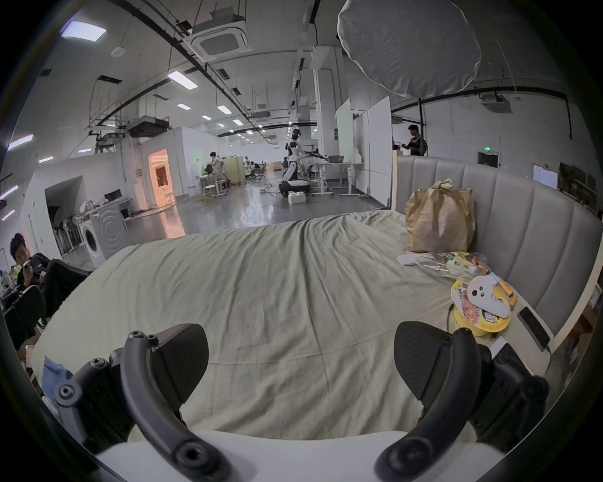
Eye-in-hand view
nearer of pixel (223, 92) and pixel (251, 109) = pixel (223, 92)
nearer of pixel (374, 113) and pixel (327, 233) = pixel (327, 233)
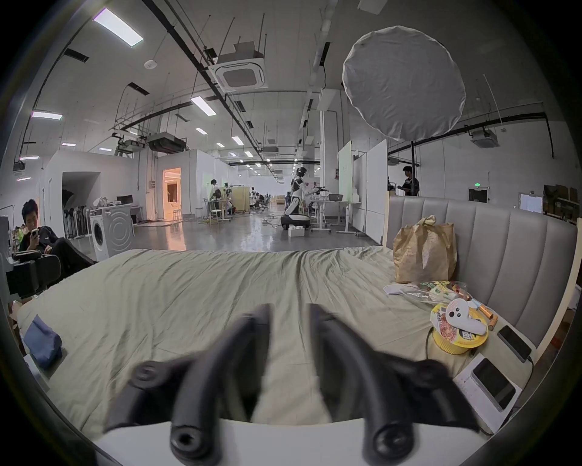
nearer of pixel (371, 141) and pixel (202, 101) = pixel (202, 101)
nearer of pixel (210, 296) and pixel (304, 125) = pixel (210, 296)
